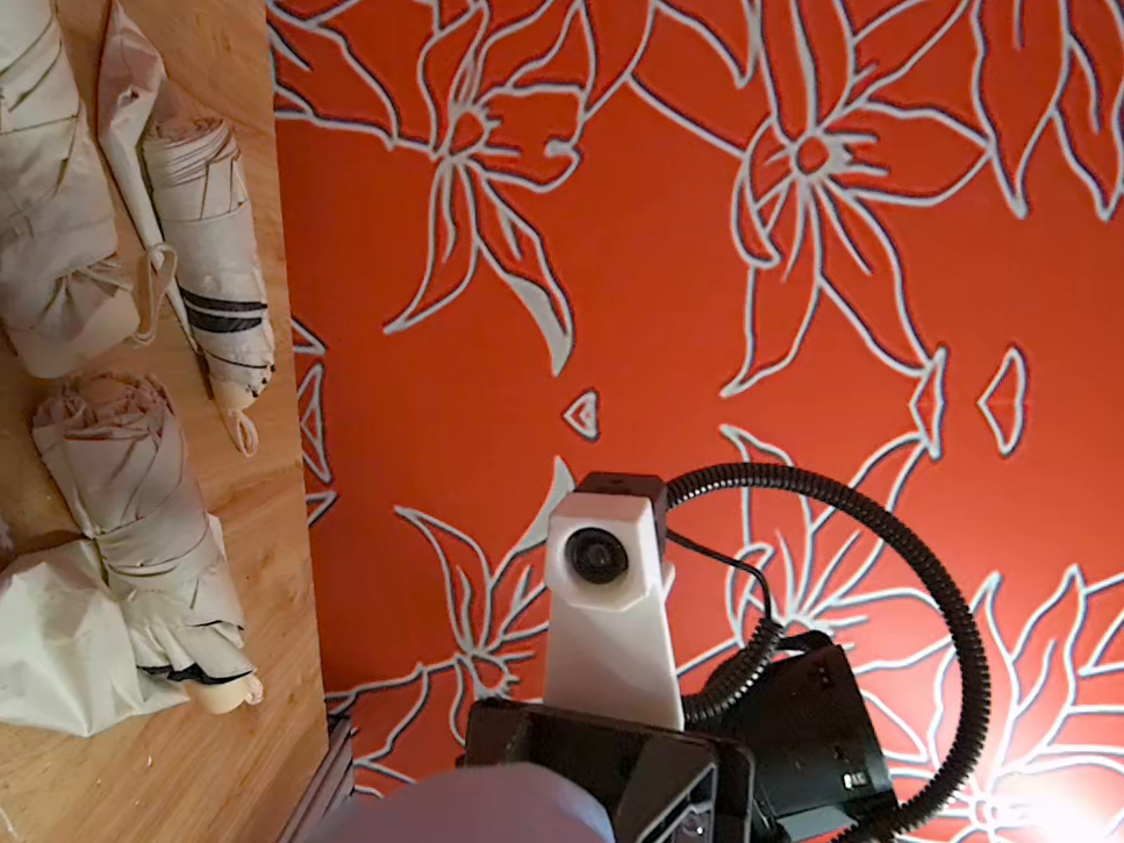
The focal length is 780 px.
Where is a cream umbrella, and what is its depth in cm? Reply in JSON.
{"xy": [171, 144], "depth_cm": 42.0}
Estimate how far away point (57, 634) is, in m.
0.318
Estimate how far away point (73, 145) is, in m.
0.294
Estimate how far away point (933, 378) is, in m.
0.691
